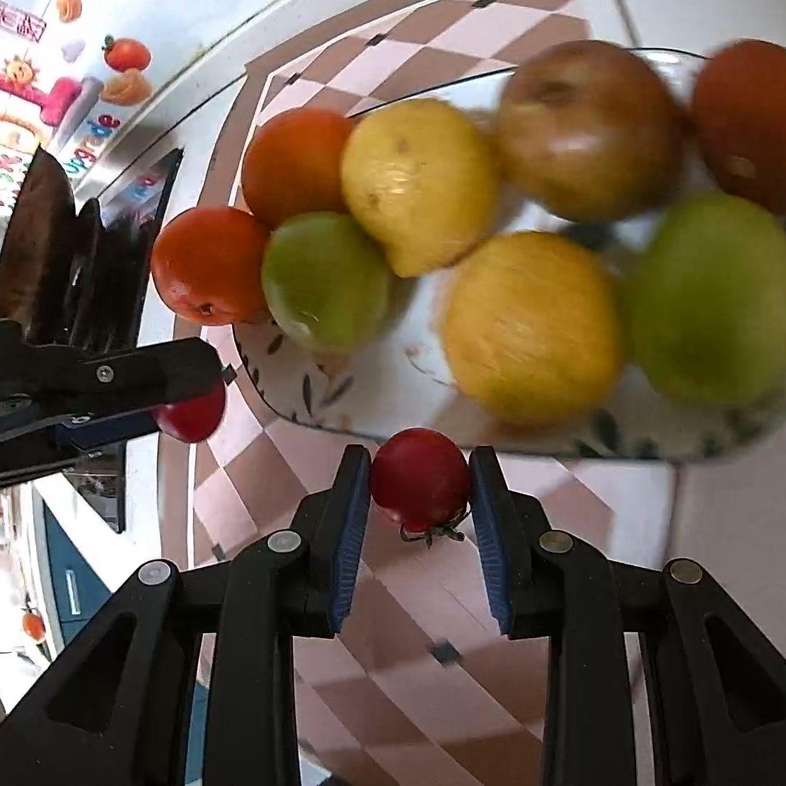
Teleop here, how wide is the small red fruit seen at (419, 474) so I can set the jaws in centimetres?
2.5
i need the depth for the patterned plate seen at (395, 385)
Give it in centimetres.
18.3
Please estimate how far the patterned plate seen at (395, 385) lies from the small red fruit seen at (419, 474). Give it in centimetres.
7.7
